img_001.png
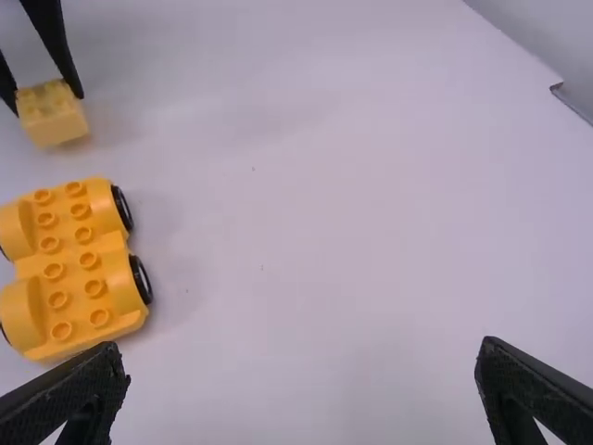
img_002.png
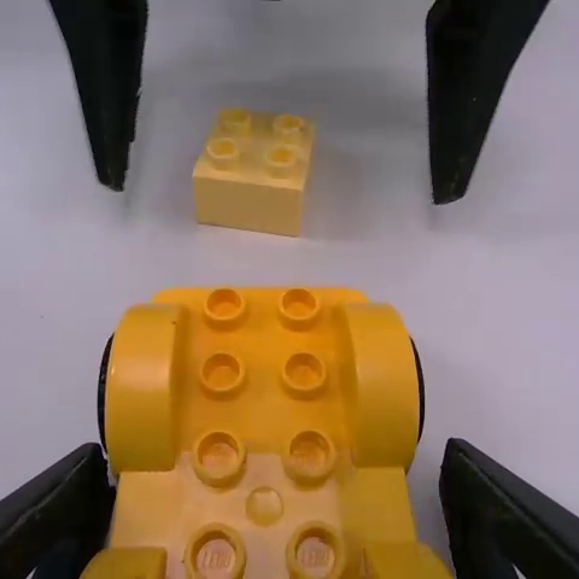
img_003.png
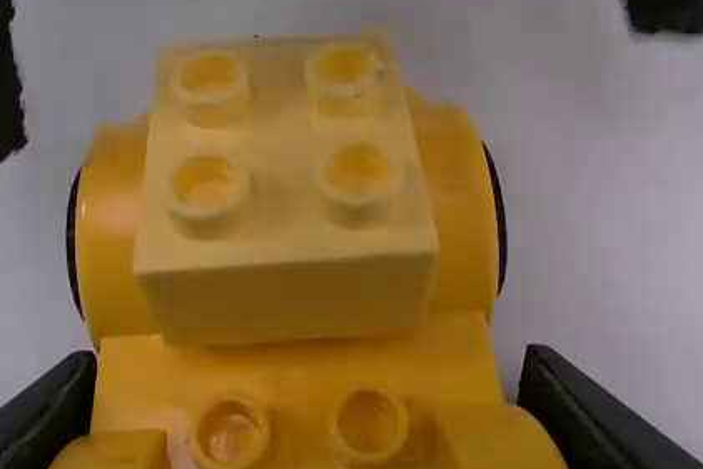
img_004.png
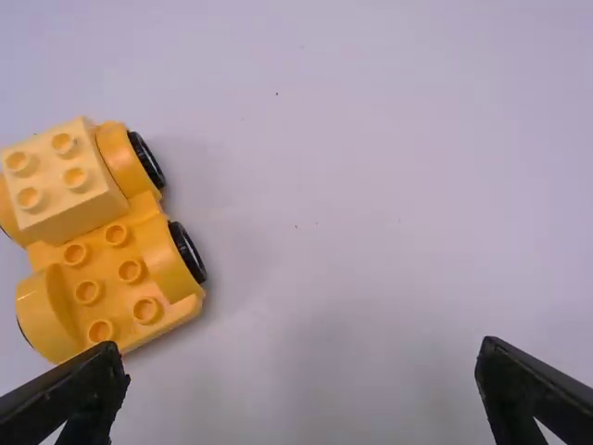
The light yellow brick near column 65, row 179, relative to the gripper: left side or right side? left
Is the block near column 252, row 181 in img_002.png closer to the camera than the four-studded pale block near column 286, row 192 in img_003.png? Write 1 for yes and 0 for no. 0
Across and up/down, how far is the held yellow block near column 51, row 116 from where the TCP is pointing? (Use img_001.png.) left: 153 mm and up: 37 mm
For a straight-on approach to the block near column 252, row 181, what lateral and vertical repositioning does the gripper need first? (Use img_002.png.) left: 6 mm and up: 43 mm
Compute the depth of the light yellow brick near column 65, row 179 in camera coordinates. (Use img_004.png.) 124 mm
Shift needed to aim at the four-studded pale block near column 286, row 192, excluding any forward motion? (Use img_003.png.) left: 3 mm and up: 35 mm
